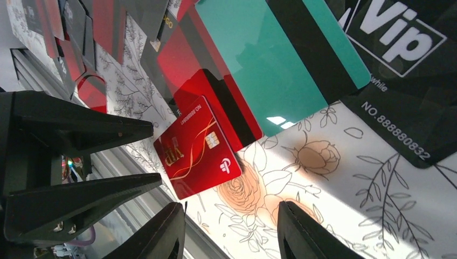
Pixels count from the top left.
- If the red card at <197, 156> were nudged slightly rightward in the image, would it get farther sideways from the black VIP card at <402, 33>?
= no
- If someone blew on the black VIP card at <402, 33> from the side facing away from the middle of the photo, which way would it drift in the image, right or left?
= left
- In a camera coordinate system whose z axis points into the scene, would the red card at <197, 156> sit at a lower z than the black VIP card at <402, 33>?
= no
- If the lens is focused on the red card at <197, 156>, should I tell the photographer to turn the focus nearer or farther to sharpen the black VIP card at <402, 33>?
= nearer
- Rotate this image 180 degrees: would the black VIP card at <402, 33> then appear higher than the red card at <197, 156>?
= no
